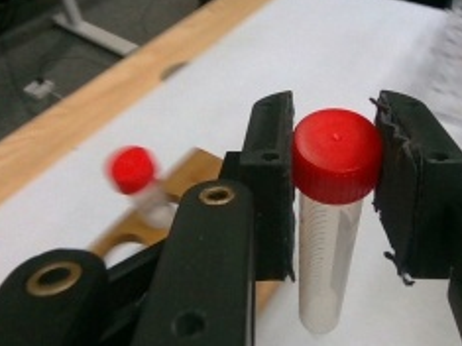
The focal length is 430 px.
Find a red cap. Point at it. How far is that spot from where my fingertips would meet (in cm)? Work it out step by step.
Where the fingertips would meet: pixel (331, 143), depth ≈ 11.4 cm
Red cap: pixel (337, 142), depth ≈ 9.1 cm
Ahead = object depth − fingertip depth = 9.1 − 11.4 = -2.3 cm
Right of the fingertips ≈ -0.1 cm
Down from the fingertips ≈ -0.2 cm
Distance = √(ahead² + right² + down²) = √((-2.3)² + (-0.1)² + (-0.2)²) = 2.3 cm
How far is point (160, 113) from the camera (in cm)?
41.8
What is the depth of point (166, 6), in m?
1.887
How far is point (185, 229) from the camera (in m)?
0.061
